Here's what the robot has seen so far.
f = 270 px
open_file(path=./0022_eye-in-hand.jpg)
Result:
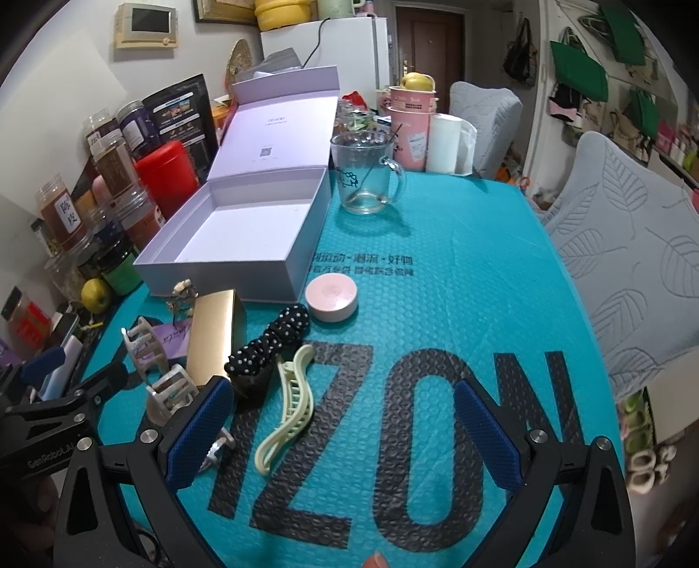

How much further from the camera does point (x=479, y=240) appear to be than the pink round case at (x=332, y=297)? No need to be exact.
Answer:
72mm
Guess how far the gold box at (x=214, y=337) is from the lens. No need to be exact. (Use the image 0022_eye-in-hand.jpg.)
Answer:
210mm
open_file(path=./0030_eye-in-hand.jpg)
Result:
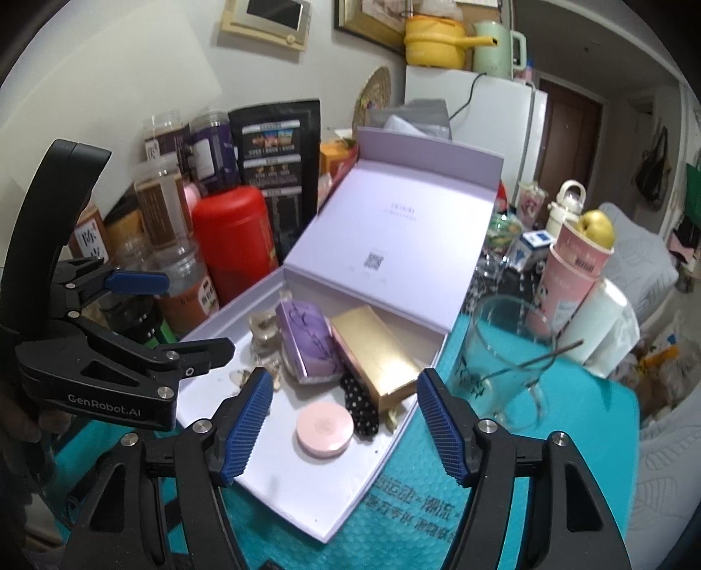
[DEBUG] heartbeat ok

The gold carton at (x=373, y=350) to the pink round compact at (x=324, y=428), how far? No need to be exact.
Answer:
82mm
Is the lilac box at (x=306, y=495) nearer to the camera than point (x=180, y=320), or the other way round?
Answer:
The lilac box at (x=306, y=495)
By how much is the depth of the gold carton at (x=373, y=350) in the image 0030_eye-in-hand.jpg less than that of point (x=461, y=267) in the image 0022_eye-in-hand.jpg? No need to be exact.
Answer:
55mm
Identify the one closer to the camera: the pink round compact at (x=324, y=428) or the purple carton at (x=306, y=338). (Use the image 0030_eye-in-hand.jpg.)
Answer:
The pink round compact
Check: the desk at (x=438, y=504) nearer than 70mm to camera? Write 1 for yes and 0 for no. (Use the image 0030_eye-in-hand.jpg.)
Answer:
0
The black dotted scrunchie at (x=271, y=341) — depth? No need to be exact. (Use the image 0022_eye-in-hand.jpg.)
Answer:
210mm
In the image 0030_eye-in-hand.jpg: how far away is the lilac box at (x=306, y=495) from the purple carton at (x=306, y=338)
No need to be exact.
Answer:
152mm
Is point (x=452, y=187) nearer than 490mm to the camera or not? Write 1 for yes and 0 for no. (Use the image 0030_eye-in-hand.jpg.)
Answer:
1
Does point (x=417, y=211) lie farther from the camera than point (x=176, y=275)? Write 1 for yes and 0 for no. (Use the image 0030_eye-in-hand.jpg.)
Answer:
1
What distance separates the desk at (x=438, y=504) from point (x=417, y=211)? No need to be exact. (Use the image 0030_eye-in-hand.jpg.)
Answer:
330mm
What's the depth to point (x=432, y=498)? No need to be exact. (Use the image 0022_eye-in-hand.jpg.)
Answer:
146mm
